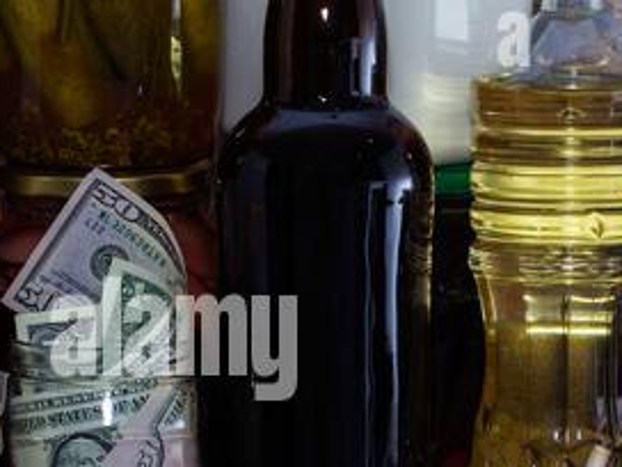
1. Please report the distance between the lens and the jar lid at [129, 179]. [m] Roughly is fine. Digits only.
1.2
